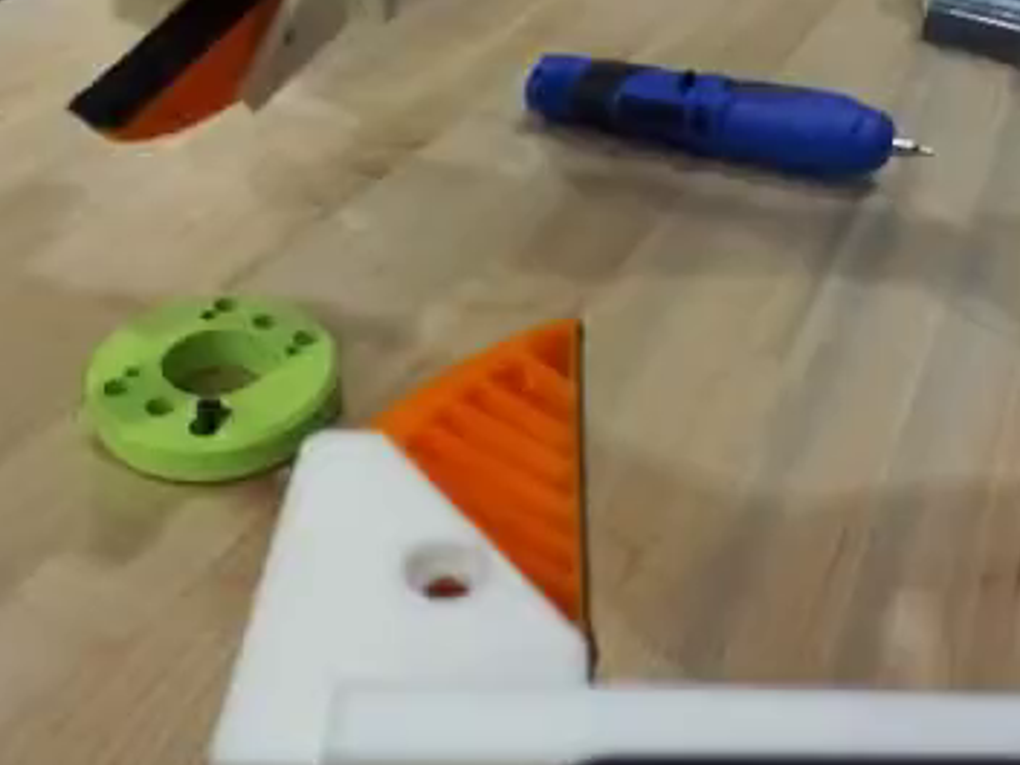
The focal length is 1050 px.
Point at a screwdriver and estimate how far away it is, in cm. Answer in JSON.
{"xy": [801, 131], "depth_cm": 56.4}
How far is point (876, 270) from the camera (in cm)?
52.9
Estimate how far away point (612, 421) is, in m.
0.418
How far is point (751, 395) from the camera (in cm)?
44.1
